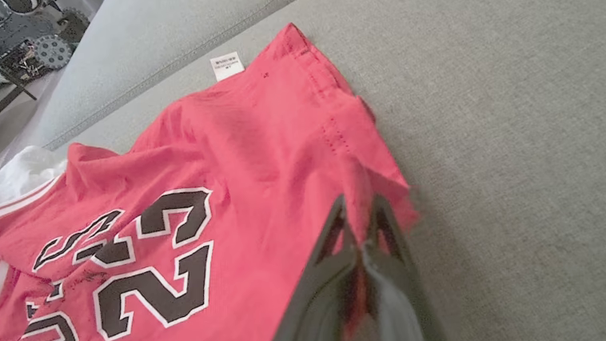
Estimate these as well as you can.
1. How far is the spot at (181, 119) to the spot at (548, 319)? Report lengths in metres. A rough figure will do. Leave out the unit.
0.26
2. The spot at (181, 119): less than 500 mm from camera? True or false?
true
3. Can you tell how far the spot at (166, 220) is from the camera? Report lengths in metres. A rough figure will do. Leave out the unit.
0.26
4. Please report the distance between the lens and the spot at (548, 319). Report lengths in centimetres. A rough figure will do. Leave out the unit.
15
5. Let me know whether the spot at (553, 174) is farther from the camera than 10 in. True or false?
false
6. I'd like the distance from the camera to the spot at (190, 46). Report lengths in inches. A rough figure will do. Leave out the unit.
26
